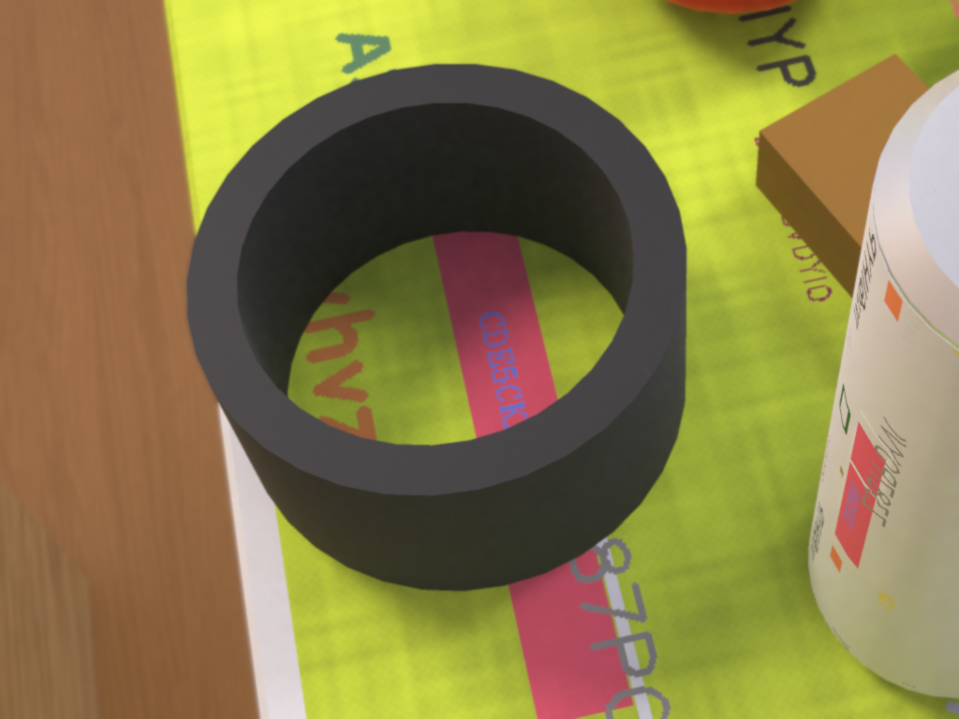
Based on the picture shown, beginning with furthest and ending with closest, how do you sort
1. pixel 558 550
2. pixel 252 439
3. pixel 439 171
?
1. pixel 439 171
2. pixel 558 550
3. pixel 252 439

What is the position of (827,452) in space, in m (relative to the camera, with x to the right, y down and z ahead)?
(0.059, 0.016, 0.286)

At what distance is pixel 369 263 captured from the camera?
37.7 centimetres

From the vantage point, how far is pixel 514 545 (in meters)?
0.32

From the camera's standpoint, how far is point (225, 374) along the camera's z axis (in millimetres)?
312

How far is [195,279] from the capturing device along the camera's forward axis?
1.057 feet

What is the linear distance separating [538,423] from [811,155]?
97 millimetres

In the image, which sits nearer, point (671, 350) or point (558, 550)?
point (671, 350)

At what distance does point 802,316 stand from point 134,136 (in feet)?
3.71

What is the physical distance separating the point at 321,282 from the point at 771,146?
101 mm

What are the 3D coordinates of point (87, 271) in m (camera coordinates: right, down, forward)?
(-0.317, -0.072, 1.354)

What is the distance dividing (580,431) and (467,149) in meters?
0.08

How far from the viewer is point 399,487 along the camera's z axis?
0.30 meters

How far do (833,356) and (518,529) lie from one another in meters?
0.09

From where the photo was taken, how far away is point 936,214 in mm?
212

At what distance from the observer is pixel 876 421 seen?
243 mm

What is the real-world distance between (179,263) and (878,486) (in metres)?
1.14

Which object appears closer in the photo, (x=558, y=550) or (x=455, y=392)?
(x=558, y=550)

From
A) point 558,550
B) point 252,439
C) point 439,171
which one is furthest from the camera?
point 439,171

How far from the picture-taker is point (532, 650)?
0.33 m

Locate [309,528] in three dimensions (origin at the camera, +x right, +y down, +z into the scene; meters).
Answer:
(-0.034, 0.034, 0.334)

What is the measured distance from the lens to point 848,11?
39.6 centimetres
